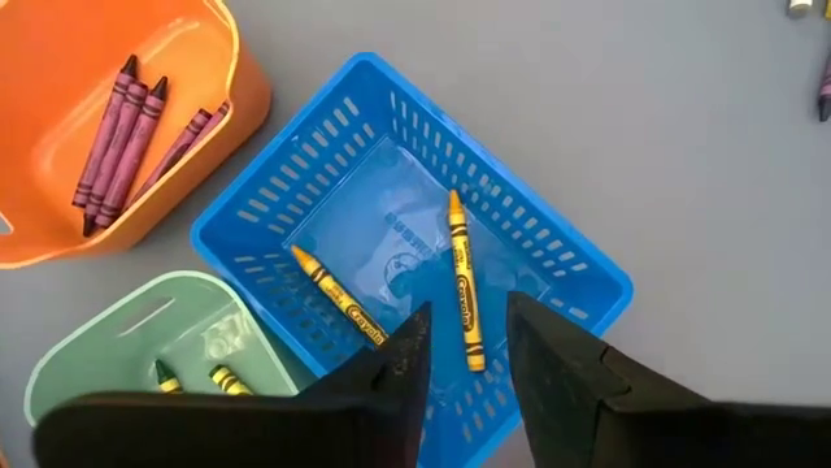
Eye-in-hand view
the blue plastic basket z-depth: 22.9 cm
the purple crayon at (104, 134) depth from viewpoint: 23.2 cm
